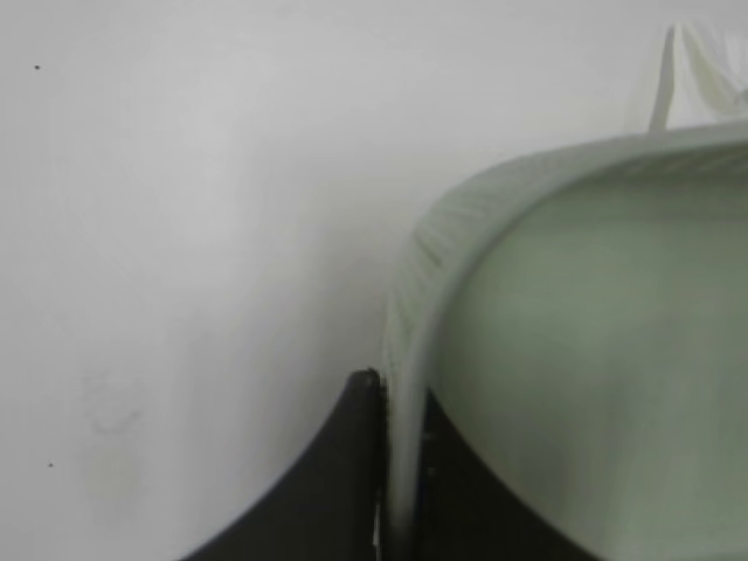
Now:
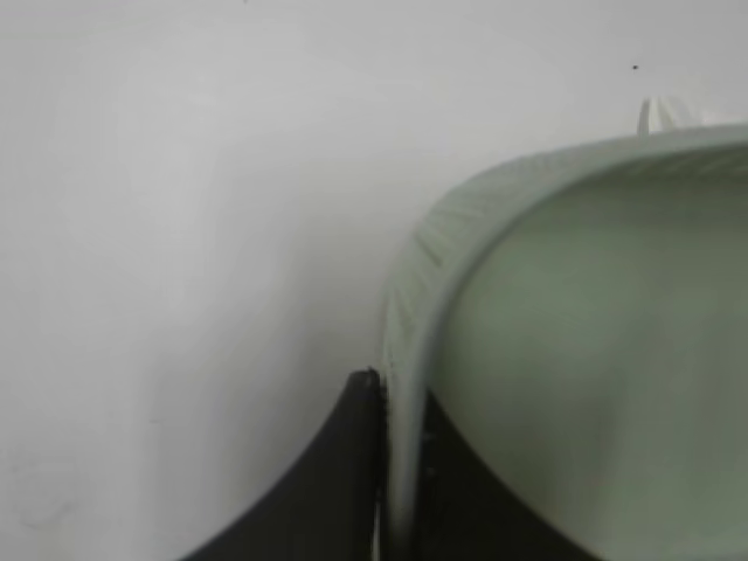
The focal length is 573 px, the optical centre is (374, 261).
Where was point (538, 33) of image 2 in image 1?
out of view
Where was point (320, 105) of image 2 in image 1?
[357, 37]
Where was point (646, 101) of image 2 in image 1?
[670, 29]
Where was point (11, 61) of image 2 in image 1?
[71, 0]
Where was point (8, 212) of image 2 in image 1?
[74, 142]
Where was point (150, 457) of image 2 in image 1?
[209, 369]
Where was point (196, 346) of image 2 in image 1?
[248, 267]
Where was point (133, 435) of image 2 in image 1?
[193, 349]
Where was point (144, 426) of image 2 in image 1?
[203, 340]
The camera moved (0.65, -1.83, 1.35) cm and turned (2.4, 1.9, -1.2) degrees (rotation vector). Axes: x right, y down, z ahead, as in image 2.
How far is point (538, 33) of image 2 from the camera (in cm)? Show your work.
Same point in image 1: out of view, so can't triangulate
Depth ≈ 20.2 cm
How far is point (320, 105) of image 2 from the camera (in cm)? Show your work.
Same point in image 1: (357, 37)
Lens distortion: small
Corrected for the turn = (357, 37) rotated by (-2.4, -1.9, 1.2) degrees = (343, 63)
Disparity in y = 63 − 105 = -42 px
Pixels from centre = 63 − 261 = -198 px
Depth = (focal length × move down − pixels from centre × move ahead) / disparity = (573 × (-1.83) − (-198) × 1.35) / (-42) = (-1048.59 − (-267.3)) / (-42) = -781.29 / (-42) = 18.6 cm
